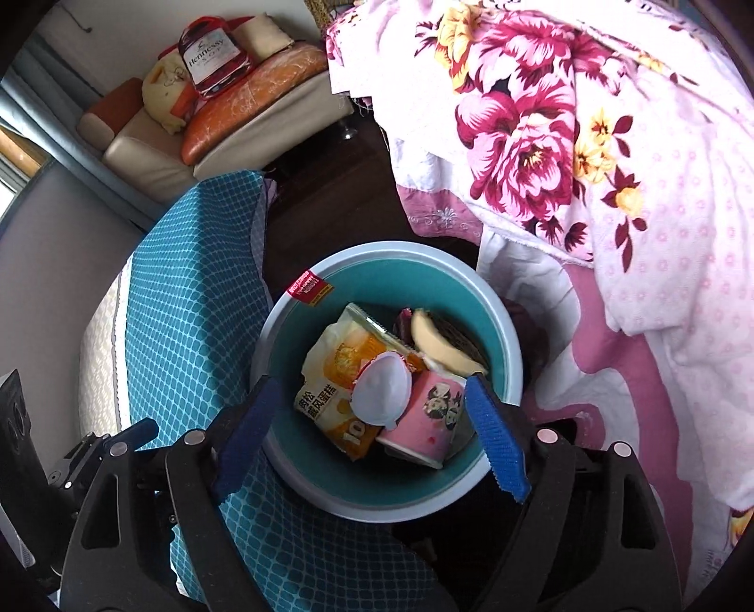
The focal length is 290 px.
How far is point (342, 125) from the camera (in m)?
1.013
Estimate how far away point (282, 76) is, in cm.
72.1
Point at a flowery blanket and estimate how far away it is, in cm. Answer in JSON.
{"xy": [589, 156], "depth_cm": 11.8}
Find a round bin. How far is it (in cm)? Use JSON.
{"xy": [512, 339], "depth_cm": 18.5}
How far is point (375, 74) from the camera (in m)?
0.296
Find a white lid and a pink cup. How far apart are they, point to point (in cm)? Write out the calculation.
White lid: pixel (382, 391), depth ≈ 25.9 cm
Pink cup: pixel (429, 419), depth ≈ 24.8 cm
Offset across the image ≈ 5.0 cm
Depth offset = 25.9 - 24.8 = 1.1 cm
Distance = sqrt(offset across the image^2 + depth offset^2) = sqrt(5.0^2 + 1.1^2) = 5.1 cm
